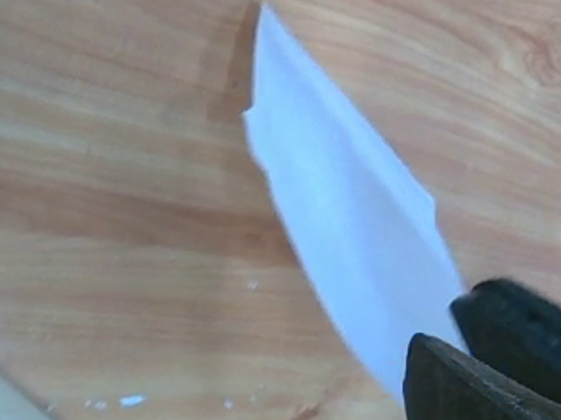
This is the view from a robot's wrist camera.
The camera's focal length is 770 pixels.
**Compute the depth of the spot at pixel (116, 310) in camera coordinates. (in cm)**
Around 21.7 cm.

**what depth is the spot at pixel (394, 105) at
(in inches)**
The depth is 11.2 in.

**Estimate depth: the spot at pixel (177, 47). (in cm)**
That's 21.9 cm.

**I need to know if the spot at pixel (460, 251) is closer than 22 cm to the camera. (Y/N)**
N.

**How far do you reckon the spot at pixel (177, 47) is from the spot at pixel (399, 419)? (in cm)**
Just about 18.0 cm.

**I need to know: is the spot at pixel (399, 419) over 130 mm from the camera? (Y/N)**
Y.

